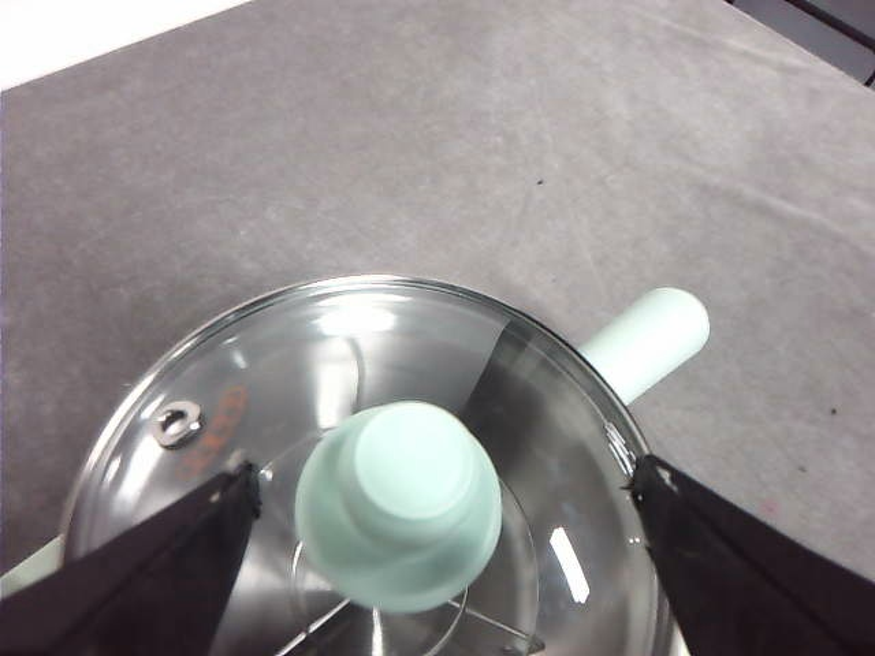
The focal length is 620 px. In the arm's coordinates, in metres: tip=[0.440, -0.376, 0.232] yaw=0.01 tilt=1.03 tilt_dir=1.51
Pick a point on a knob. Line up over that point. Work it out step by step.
Knob: pixel (398, 507)
Where the gripper would land: (447, 496)
Offset right in the image ≈ -0.010 m
Offset up in the image ≈ -0.003 m
Image right, in the arm's axes = (cos(yaw), sin(yaw)) = (cos(0.01), sin(0.01)) = (1.000, 0.010)
Image up, in the arm's axes = (-sin(yaw), cos(yaw)) = (-0.010, 1.000)
Move = offset right × image right + offset up × image up = -0.010 × (1.000, 0.010) + (-0.003) × (-0.010, 1.000) = (-0.010, -0.003) m
New position = tip + move = (0.440, -0.376) + (-0.010, -0.003) = (0.430, -0.379) m
Length of the move = √((-0.010)² + (-0.003)²) = 0.010 m
Lined up already (within 0.02 m)? 0.010 < 0.02, so yes
